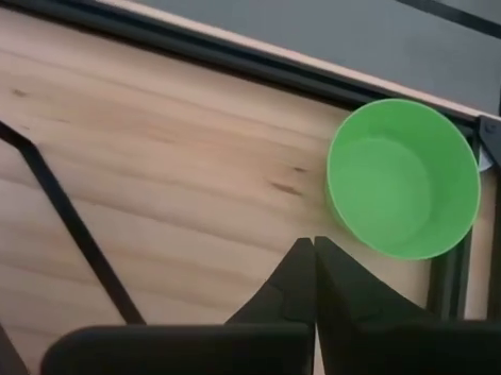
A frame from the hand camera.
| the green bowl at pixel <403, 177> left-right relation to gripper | Right. |
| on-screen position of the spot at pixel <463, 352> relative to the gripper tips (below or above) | Below. |
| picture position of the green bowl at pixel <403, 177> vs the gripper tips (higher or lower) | Higher. |
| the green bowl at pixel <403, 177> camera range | 29.1cm. |
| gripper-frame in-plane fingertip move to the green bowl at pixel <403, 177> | Right: 9.3cm; down: 3.4cm. |
